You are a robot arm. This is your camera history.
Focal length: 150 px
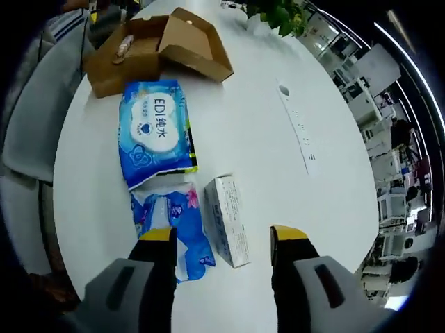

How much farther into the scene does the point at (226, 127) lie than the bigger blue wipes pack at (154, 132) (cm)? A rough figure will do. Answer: around 8 centimeters
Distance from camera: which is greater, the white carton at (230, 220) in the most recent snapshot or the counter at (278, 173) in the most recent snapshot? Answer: the counter
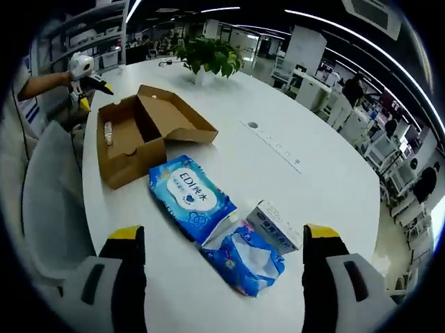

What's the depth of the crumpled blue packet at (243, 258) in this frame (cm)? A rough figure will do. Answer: around 18 centimeters
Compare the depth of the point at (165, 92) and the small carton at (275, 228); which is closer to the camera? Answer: the small carton at (275, 228)
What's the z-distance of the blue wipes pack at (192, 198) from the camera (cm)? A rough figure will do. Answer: around 26 centimeters
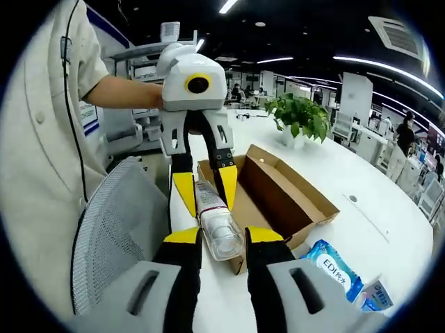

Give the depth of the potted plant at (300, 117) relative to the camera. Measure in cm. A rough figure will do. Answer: around 61 centimeters
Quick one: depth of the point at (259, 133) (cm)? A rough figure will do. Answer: around 93 centimeters
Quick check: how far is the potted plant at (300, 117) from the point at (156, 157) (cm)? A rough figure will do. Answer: around 223 centimeters
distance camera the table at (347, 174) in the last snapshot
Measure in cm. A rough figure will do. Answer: around 51 centimeters
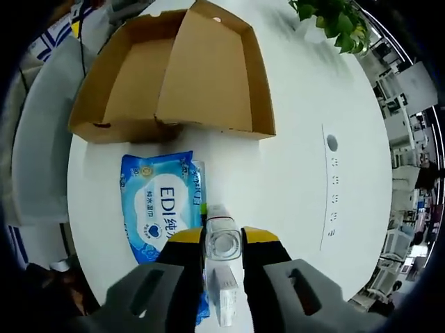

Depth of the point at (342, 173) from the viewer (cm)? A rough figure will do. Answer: around 26 centimeters
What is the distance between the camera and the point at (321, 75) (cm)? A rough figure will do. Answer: around 30 centimeters
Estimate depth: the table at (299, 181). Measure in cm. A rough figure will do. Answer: around 24 centimeters
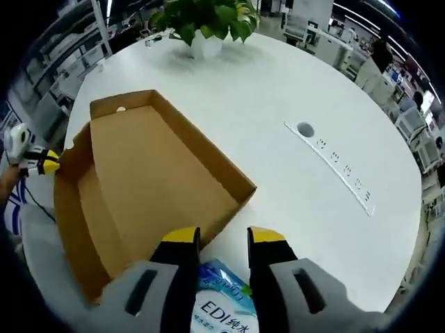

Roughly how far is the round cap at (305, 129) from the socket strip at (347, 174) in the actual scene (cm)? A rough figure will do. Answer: around 14 centimeters
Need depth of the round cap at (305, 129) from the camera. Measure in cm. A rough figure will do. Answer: around 27 centimeters
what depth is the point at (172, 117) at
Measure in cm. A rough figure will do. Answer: around 24 centimeters
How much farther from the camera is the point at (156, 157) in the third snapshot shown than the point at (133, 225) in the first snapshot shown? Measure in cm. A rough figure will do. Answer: 209 centimeters
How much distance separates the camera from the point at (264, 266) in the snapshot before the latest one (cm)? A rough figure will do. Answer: around 5 centimeters
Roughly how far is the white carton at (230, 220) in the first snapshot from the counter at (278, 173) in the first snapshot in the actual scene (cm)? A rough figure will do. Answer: around 16 centimeters
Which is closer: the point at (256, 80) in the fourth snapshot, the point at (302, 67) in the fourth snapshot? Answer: the point at (256, 80) in the fourth snapshot
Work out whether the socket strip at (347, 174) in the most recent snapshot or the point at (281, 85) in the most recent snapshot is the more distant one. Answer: the point at (281, 85) in the most recent snapshot
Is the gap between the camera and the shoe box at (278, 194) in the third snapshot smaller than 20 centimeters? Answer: no
